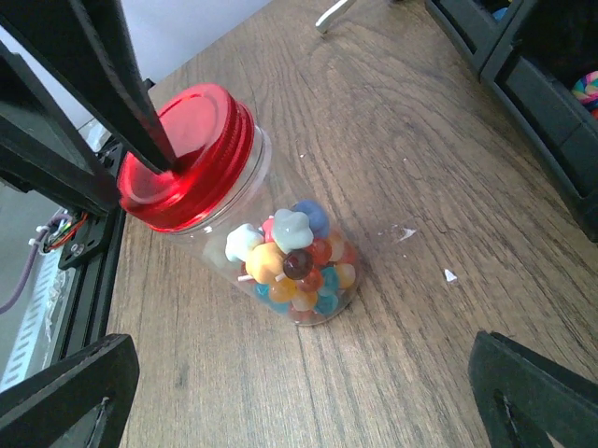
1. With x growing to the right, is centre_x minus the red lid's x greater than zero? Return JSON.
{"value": "yes"}
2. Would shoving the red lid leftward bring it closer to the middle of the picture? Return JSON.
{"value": "no"}
